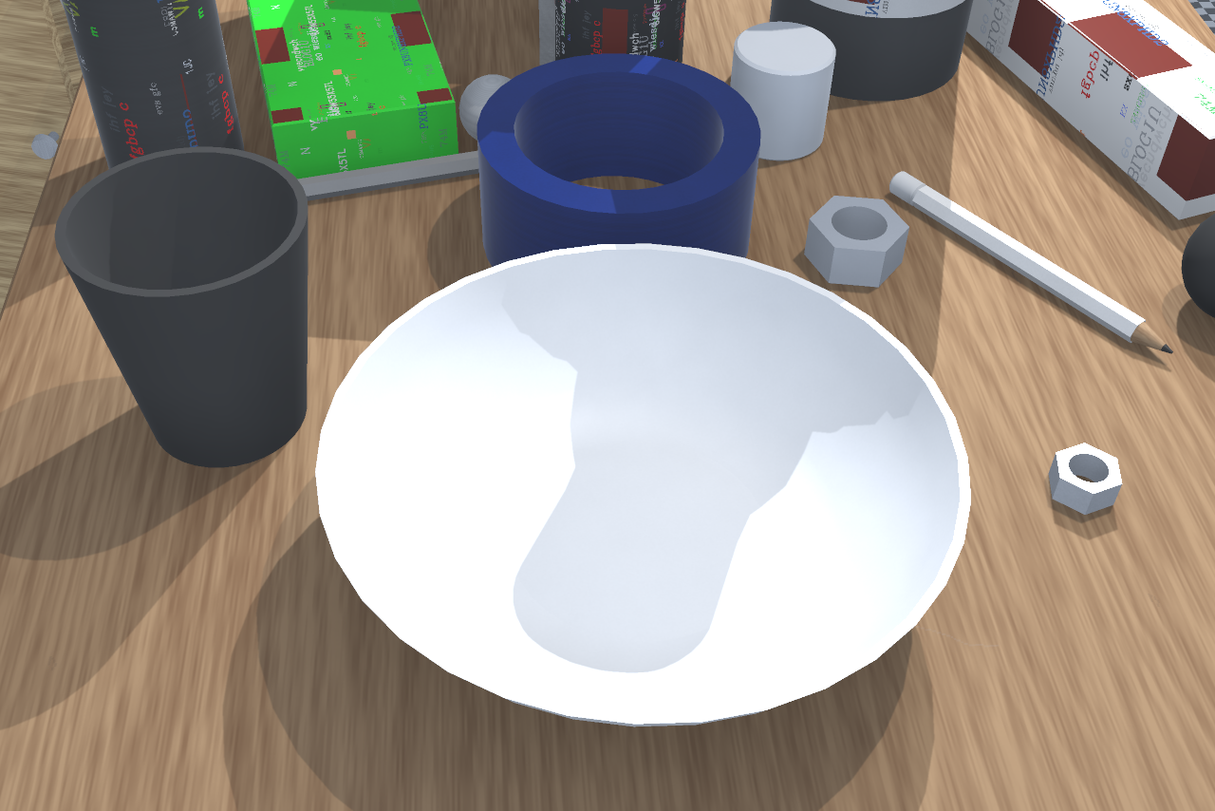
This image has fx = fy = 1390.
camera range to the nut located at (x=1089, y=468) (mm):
448
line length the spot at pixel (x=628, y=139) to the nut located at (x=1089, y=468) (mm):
219
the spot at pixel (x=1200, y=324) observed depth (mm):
506
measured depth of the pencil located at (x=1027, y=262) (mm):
518
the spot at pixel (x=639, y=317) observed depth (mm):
465
